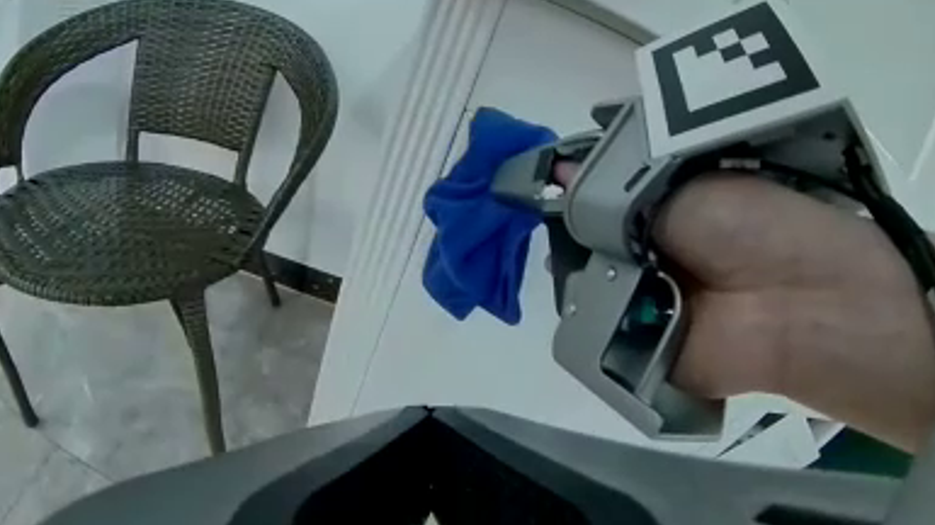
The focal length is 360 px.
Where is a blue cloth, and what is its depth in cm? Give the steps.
Location: (477, 253)
Endpoints: (460, 319), (502, 112)
Size in pixels = √((502 − 460)² + (319 − 112)²) = 211 px
Actual size ≈ 15.4 cm
Distance from the camera = focal length × actual size / size in pixels = 360 × 15.4 / 211 = 26.3 cm
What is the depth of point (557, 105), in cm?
25.7
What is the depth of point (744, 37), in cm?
9.9
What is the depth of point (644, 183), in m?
0.113
